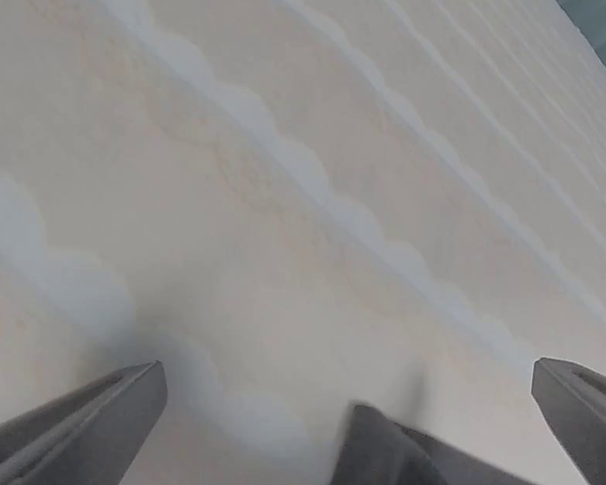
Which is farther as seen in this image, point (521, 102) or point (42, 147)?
point (521, 102)

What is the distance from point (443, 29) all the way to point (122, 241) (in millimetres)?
264

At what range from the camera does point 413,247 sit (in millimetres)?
159

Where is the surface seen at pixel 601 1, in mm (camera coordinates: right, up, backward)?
(989, 772, -959)

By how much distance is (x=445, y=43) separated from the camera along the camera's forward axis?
0.25 meters

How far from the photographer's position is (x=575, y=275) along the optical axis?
0.24 metres

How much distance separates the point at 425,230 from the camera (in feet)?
0.54

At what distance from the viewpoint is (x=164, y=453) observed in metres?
0.09

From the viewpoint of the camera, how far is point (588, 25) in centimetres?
103.7

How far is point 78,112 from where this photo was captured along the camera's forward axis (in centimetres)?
10.3

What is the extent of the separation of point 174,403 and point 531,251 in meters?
0.20

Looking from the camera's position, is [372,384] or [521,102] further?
[521,102]

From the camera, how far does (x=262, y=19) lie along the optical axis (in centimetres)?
15.5

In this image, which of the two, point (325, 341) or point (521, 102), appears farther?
point (521, 102)

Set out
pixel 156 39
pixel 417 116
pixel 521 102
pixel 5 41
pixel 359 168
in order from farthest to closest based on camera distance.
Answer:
pixel 521 102 > pixel 417 116 > pixel 359 168 > pixel 156 39 > pixel 5 41

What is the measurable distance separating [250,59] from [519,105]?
250 millimetres

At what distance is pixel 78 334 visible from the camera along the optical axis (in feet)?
0.29

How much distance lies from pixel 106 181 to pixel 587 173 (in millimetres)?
406

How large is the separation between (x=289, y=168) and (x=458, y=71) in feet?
0.57

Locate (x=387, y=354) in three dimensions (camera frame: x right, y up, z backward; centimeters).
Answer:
(2.8, -3.8, -13.4)

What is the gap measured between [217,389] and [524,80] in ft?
1.22

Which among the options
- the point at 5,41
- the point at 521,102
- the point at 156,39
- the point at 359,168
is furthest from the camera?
the point at 521,102

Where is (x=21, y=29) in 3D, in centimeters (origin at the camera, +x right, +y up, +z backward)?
(-8.8, 6.1, -9.8)
